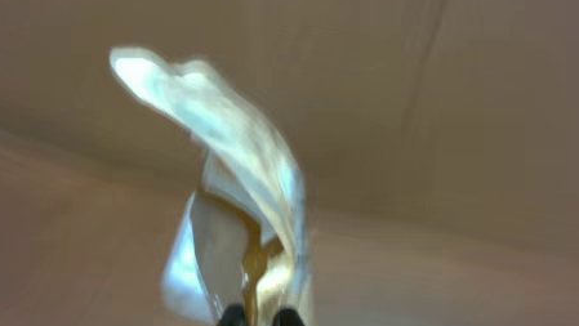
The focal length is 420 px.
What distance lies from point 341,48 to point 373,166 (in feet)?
0.427

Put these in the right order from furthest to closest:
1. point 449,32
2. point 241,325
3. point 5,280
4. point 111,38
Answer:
point 5,280 > point 111,38 > point 449,32 > point 241,325

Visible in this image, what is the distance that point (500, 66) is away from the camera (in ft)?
0.980

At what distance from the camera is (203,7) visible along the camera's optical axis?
32.2cm

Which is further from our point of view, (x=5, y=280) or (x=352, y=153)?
(x=5, y=280)

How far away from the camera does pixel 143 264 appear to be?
0.464 m

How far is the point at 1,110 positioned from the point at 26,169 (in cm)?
9.1

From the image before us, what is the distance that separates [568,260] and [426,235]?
0.460 feet

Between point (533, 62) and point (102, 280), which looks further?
point (102, 280)

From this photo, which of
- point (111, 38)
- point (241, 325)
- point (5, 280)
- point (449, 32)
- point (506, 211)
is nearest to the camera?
point (241, 325)

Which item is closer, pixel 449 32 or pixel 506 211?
pixel 449 32

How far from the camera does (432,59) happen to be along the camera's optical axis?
0.307 m

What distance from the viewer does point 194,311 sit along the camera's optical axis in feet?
1.416

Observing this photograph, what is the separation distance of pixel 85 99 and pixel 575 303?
571 millimetres

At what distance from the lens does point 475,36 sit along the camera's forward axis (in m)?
0.288

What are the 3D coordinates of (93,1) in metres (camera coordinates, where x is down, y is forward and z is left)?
(-0.134, 0.344, 0.163)

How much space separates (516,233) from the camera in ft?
1.385

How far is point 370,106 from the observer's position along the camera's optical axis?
0.352 meters

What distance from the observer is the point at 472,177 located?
0.381 m

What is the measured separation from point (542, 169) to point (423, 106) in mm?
118

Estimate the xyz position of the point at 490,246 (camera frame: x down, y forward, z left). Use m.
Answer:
(0.089, 0.448, -0.213)

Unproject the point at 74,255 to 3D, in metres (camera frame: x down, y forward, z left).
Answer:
(0.107, 0.468, 0.248)

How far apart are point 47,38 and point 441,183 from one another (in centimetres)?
39.6
